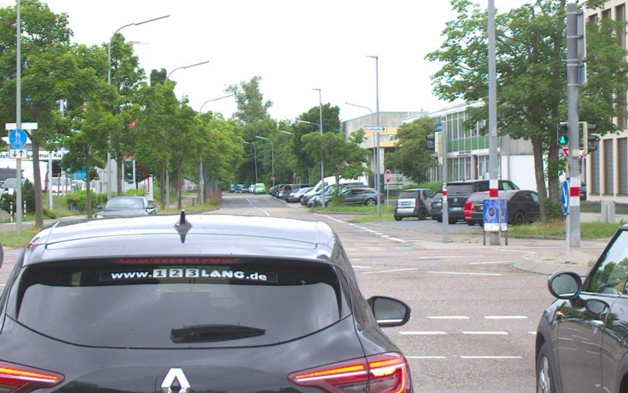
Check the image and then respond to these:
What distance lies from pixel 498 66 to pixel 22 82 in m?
16.0

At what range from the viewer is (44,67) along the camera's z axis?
5488cm

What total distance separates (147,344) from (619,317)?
10.3 feet

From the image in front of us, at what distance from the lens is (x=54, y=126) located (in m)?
58.9

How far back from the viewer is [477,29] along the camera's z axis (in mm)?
56985

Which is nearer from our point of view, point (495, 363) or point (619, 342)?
point (619, 342)

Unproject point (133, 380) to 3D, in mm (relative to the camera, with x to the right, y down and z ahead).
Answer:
(-574, 583, 5335)

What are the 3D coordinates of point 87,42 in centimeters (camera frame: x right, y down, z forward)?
(-783, -526, 5785)

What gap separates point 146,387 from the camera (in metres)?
5.34

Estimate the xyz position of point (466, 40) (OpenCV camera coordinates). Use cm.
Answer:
(521, -526, 5756)

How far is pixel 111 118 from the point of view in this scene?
223 feet

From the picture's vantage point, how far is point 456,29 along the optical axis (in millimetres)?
57252

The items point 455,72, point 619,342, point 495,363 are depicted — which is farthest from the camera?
point 455,72

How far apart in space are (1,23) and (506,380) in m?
44.4

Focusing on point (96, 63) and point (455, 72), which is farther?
point (455, 72)

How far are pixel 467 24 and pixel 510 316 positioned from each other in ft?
122

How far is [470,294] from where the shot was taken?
2416 cm

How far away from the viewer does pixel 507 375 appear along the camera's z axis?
1462 centimetres

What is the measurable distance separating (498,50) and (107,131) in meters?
17.6

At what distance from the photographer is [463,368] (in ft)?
49.6

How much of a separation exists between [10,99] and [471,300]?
3586cm

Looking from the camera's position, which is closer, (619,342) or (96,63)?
(619,342)

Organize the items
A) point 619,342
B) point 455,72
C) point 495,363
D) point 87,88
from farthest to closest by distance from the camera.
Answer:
point 455,72, point 87,88, point 495,363, point 619,342
